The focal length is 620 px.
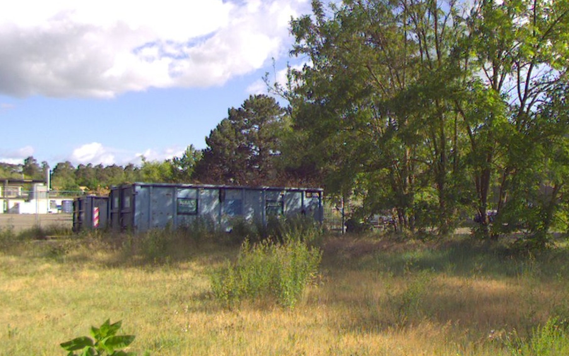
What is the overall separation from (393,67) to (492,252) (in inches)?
333

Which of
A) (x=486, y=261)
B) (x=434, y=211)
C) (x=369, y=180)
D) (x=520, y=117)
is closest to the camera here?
(x=486, y=261)

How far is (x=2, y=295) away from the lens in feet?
30.6

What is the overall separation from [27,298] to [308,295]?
4.00m

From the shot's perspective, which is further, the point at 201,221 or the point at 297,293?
the point at 201,221

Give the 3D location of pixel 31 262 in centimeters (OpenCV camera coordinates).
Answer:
(-520, 168, 1300)

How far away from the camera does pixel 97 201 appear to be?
2464 cm

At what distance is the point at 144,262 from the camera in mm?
12969

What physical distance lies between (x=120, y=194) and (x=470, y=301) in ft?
41.8

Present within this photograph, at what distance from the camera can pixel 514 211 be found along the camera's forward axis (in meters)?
13.3

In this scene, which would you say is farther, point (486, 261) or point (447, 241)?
point (447, 241)

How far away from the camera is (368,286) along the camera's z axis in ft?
30.9

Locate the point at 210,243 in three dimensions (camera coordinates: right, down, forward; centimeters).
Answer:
(-195, 168, 1647)

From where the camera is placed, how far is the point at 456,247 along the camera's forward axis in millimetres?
13632

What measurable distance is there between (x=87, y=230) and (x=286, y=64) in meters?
8.66

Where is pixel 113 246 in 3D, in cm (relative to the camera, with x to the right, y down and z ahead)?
(-408, 159, 1511)

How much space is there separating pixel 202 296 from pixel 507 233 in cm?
976

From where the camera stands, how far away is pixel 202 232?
58.1 ft

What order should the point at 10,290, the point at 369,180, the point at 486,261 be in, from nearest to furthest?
the point at 10,290
the point at 486,261
the point at 369,180

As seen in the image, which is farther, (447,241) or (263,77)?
(263,77)

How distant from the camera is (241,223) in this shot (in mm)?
17973

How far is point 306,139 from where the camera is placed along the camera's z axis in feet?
53.0

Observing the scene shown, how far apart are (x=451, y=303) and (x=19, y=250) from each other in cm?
1003
